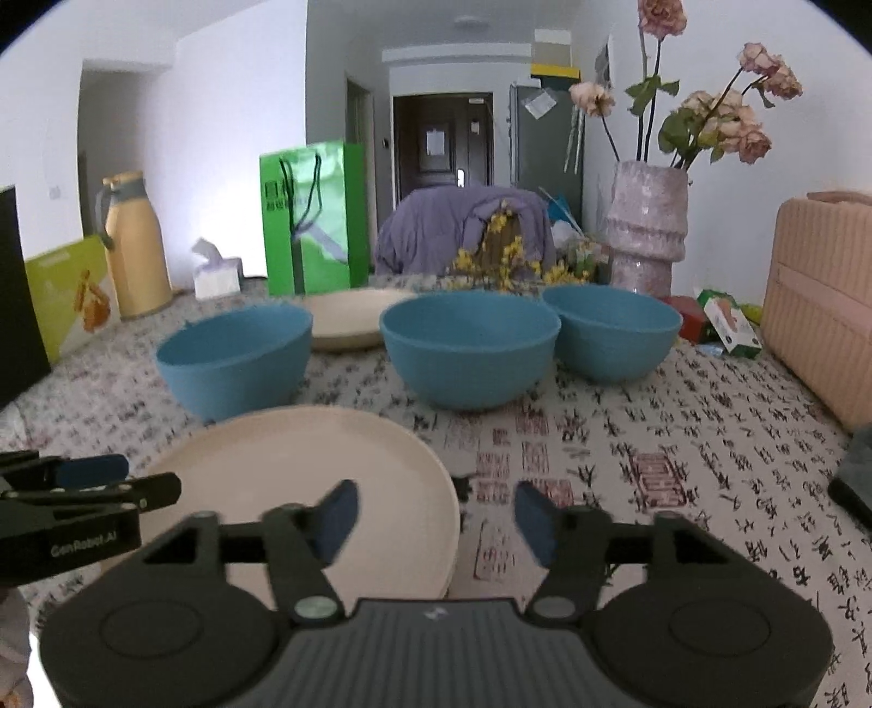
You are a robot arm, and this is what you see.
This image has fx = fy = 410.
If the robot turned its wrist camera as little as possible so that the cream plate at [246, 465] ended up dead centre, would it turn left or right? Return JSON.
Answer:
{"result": "left"}
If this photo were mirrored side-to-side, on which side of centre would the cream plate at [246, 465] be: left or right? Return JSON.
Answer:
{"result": "right"}
